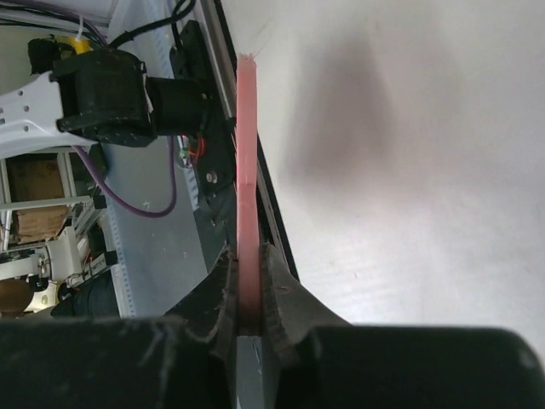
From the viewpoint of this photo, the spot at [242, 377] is 42 cm away.
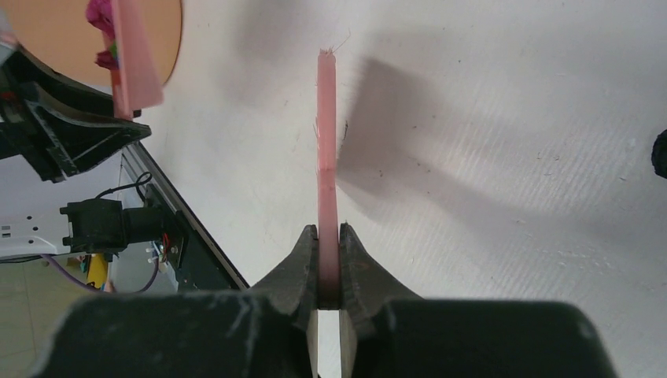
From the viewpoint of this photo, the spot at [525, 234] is 21 cm away.
